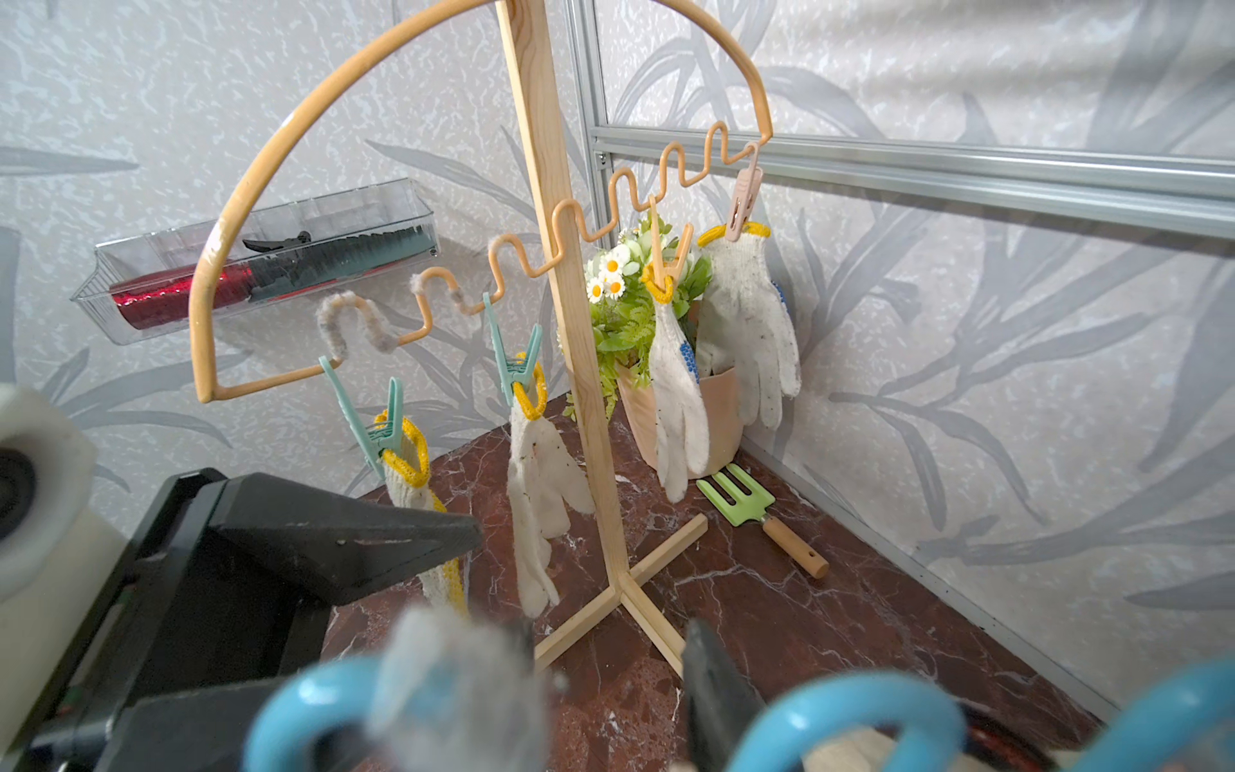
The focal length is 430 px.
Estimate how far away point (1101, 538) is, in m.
0.354
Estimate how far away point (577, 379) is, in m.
0.336
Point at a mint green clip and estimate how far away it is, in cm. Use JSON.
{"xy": [383, 438], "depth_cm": 24.9}
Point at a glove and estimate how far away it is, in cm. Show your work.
Location: (748, 339)
Edge pixels: (729, 241), (757, 416)
Span in pixels = sqrt((757 - 729)**2 + (416 - 241)**2) = 177 px
Real span ~ 19.3 cm
Distance from the camera = focal length * real span / span in pixels = 430 * 19.3 / 177 = 46.9 cm
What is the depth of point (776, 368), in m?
0.451
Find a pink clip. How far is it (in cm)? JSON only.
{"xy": [748, 183], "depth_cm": 37.2}
